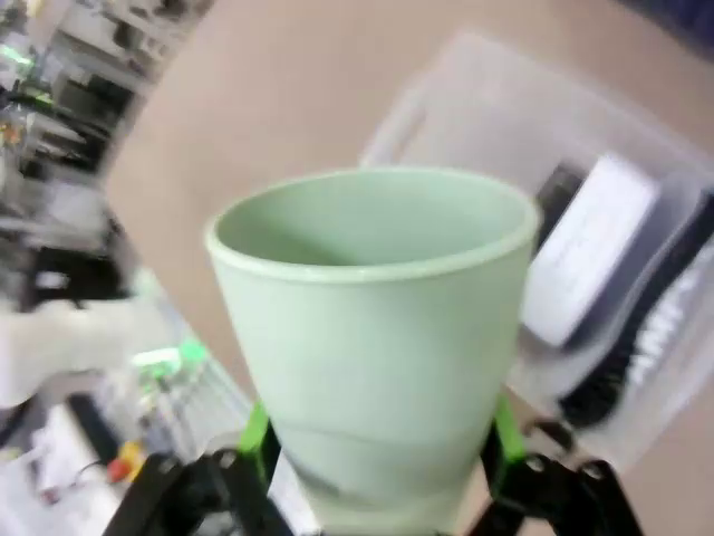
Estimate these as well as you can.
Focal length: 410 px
farther item, pixel (589, 164) vs the cup at (374, 335) - pixel (589, 164)
pixel (520, 104) camera distance - 30.4 cm
pixel (240, 140) → pixel (589, 164) length - 40.2 cm
pixel (240, 140) distance to camera - 48.7 cm
real distance pixel (520, 104) to the cup at (374, 335) - 31.9 cm
pixel (527, 187) compared to pixel (146, 128), nearer - pixel (527, 187)
camera-to-pixel (287, 92) distance - 44.7 cm
